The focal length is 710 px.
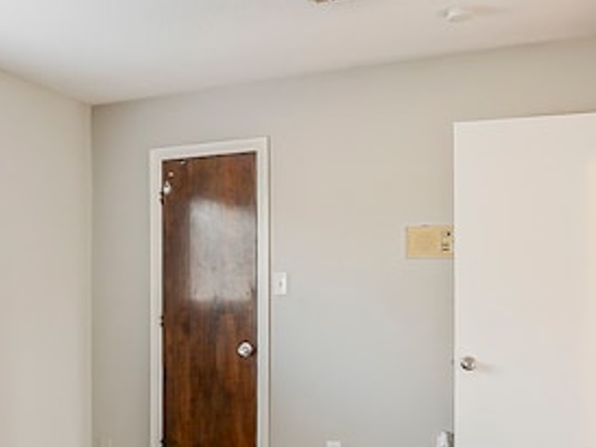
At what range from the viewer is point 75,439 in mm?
4120

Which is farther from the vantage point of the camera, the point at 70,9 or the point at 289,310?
the point at 289,310

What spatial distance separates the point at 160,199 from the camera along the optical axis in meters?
4.26

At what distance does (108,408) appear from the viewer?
168 inches

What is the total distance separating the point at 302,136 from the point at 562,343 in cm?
167

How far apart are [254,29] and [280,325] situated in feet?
5.23

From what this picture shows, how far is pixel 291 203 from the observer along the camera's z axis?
404 cm

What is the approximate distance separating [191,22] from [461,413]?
7.07 ft

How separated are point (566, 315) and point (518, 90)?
1.13m

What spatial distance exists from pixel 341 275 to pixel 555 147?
118cm

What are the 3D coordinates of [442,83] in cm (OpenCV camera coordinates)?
(70, -68, 387)

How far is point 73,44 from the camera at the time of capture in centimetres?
333

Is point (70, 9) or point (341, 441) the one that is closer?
point (70, 9)

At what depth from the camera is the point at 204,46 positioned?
348 centimetres

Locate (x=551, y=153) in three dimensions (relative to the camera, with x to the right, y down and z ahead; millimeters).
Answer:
(1094, -290, 3455)

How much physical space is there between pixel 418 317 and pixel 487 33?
1380 mm

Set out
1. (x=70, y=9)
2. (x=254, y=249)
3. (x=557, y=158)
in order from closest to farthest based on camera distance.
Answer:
(x=70, y=9) < (x=557, y=158) < (x=254, y=249)

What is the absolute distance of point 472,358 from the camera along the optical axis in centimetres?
344

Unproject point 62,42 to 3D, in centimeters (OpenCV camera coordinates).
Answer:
(-110, -84, 329)

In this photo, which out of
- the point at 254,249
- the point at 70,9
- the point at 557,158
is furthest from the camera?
the point at 254,249

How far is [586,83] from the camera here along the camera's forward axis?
12.2ft

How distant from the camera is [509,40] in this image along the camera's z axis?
3.69 m

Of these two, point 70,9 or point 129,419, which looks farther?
point 129,419
